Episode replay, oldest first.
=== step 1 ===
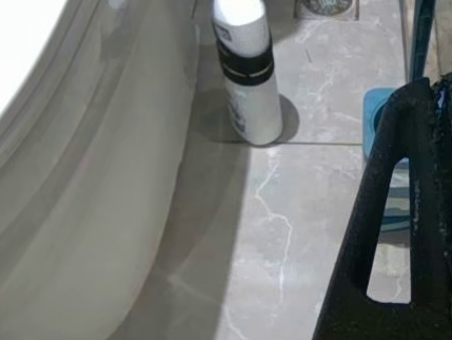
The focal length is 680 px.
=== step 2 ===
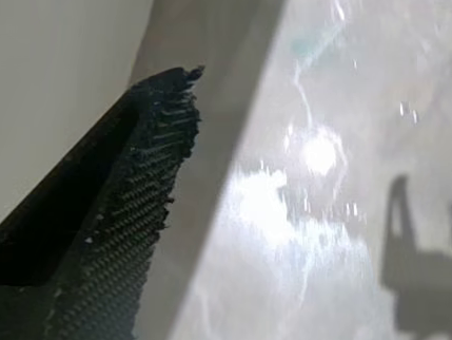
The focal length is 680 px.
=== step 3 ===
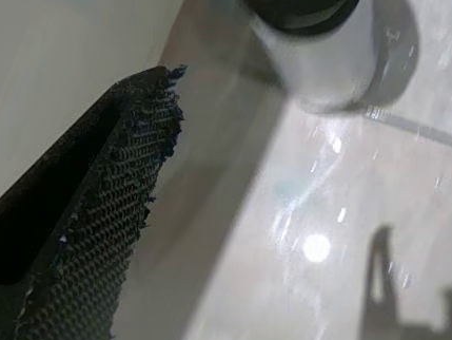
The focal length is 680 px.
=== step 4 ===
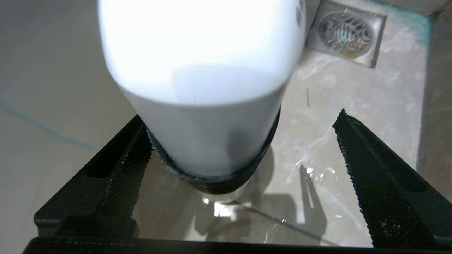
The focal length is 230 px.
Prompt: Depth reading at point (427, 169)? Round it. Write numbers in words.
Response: twenty-four centimetres

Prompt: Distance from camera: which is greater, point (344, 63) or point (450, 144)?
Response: point (344, 63)

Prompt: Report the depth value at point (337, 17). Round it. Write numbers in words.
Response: thirty-three centimetres

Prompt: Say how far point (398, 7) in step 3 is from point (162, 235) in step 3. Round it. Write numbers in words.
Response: nineteen centimetres

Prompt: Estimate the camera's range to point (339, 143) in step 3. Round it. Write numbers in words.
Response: thirty-eight centimetres

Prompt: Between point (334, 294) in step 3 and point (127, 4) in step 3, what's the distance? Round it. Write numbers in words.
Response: nineteen centimetres

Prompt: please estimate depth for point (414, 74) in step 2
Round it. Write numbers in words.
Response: forty-one centimetres

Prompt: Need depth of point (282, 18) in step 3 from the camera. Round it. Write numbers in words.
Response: twenty-six centimetres

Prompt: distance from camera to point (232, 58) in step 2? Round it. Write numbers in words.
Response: forty-four centimetres

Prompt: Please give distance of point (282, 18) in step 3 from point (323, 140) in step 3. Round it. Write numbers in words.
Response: fourteen centimetres

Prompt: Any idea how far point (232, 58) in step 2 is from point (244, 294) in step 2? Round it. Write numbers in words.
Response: fifteen centimetres

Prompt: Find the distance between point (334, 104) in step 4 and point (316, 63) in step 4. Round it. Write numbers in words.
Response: six centimetres

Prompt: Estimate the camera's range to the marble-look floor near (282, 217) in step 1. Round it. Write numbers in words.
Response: eighty-five centimetres

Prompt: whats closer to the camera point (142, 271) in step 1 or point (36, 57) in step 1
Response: point (36, 57) in step 1

